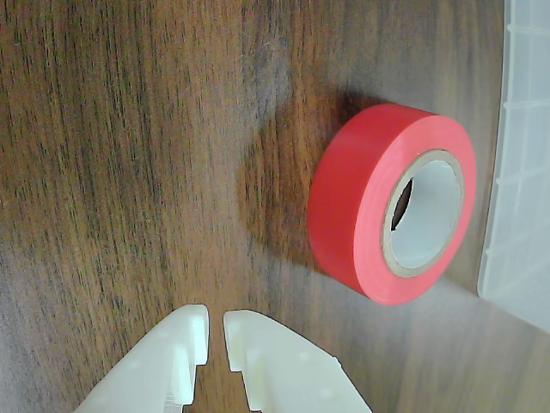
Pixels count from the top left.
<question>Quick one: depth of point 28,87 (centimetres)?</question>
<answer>Approximately 7.5 centimetres.</answer>
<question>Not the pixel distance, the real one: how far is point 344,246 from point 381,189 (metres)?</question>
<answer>Approximately 0.022 metres.</answer>
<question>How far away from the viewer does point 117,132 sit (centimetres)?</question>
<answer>Approximately 9.2 centimetres.</answer>
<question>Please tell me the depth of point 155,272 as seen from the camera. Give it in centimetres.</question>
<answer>Approximately 11.2 centimetres.</answer>
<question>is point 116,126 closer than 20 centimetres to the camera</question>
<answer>Yes.</answer>
